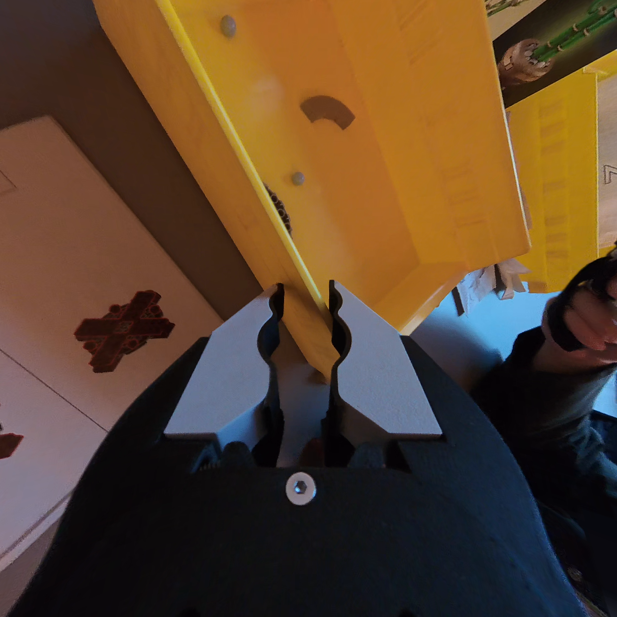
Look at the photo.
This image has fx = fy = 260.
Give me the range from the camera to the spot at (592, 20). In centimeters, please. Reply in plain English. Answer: The range from the camera to the spot at (592, 20) is 22.4 cm.
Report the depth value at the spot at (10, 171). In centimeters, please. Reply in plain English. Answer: From the lens, the spot at (10, 171) is about 13.5 cm away.
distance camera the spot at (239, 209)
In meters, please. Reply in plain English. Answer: Along the camera's viewing axis, the spot at (239, 209) is 0.136 m out.
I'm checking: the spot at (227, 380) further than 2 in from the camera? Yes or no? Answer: yes
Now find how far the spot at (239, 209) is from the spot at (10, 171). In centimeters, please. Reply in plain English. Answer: The 3D distance between the spot at (10, 171) and the spot at (239, 209) comes to 12.1 cm.
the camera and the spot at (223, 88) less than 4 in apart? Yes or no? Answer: no
